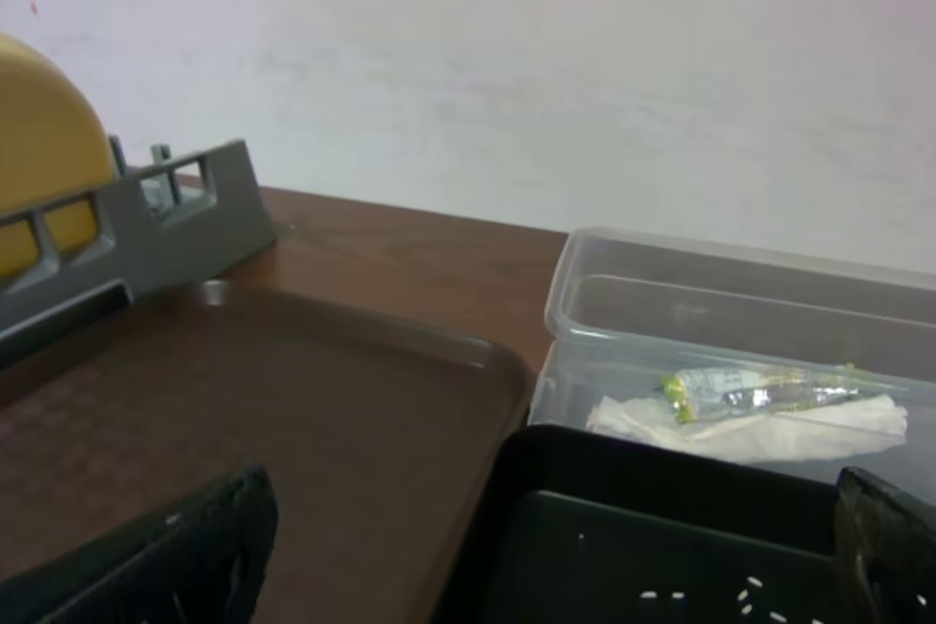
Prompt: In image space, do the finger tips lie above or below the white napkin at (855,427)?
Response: The finger tips appear below the white napkin at (855,427) in the 2D image.

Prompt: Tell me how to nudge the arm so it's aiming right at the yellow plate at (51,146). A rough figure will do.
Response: Just 0.30 m to the left and 0.02 m up.

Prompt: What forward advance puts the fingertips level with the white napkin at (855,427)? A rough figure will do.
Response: Around 0.21 m forward.

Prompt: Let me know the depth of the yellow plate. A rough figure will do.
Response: Its depth is about 0.34 m.

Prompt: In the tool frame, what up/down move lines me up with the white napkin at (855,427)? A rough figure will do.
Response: The up/down move of the end effector in its own frame that lines it up with the white napkin at (855,427) is 0.13 m down.

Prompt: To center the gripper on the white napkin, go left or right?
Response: Right, judging by the image.

